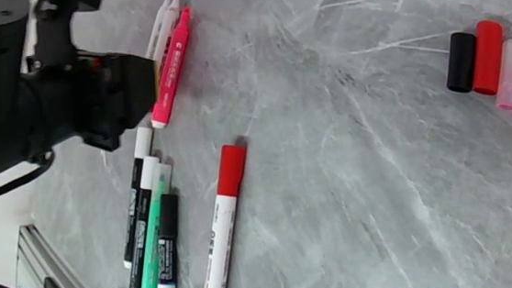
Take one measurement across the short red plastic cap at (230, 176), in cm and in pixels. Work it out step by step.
True size ≈ 3.8 cm
Endpoints: (228, 195), (234, 145)
Apparent size = √((234 - 228)² + (195 - 145)²) = 50 px
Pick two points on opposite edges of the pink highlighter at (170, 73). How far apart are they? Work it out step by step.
True size ≈ 12.4 cm
Endpoints: (157, 127), (186, 8)
Apparent size = √((186 - 157)² + (127 - 8)²) = 122 px
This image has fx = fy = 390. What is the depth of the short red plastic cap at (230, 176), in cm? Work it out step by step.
Depth = focal length × true size / apparent size = 390 × 3.8 / 50 = 29.6 cm
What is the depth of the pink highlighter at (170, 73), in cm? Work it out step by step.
Depth = focal length × true size / apparent size = 390 × 12.4 / 122 = 39.6 cm
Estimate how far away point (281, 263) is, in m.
0.255
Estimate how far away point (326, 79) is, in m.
0.256
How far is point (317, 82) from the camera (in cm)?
26.2
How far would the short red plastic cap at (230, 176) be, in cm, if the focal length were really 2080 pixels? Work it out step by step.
Depth = focal length × true size / apparent size = 2080 × 3.8 / 50 = 158.1 cm
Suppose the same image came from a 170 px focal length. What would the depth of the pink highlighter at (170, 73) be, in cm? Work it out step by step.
Depth = focal length × true size / apparent size = 170 × 12.4 / 122 = 17.3 cm
